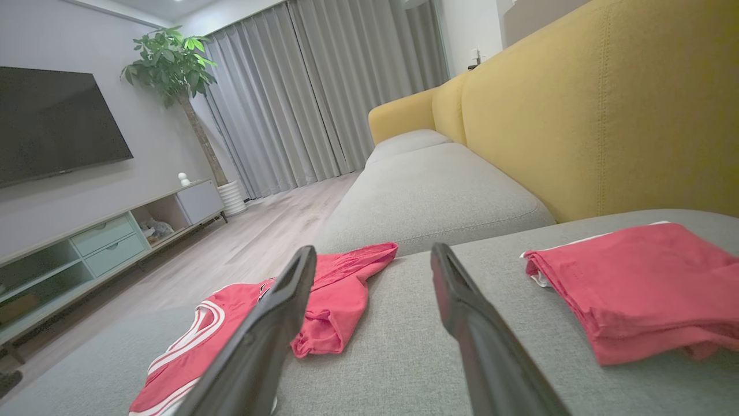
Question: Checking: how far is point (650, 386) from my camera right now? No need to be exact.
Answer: The camera depth at point (650, 386) is 17 cm.

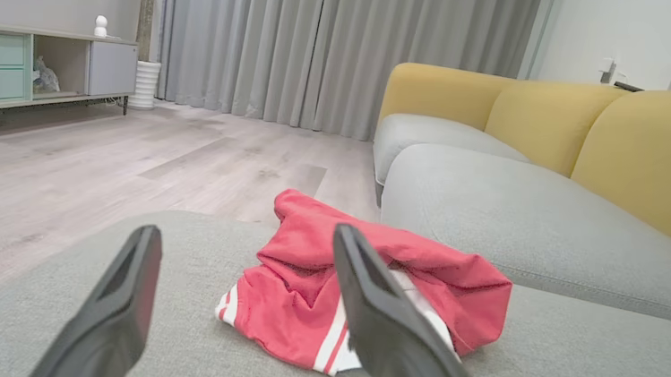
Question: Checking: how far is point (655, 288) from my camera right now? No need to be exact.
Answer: The camera depth at point (655, 288) is 72 cm.

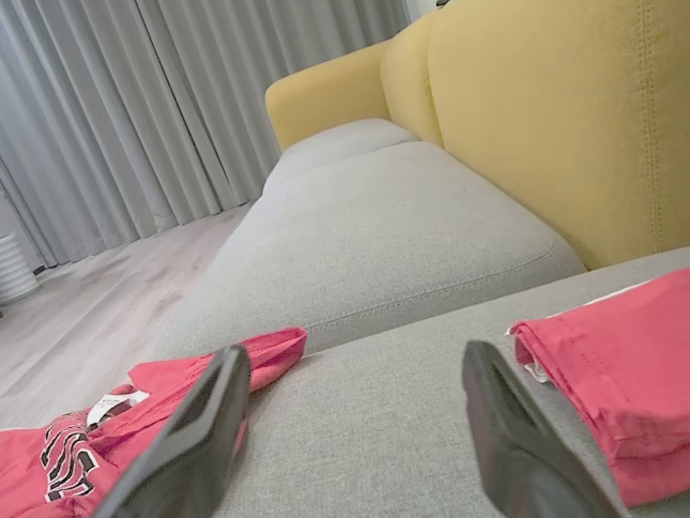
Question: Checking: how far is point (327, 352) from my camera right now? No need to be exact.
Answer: The camera depth at point (327, 352) is 44 cm.

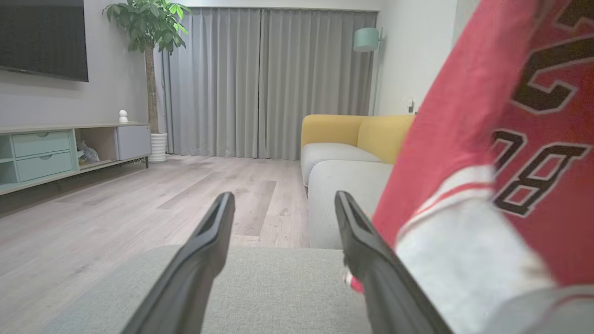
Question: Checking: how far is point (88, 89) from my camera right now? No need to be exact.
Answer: The camera depth at point (88, 89) is 225 cm.

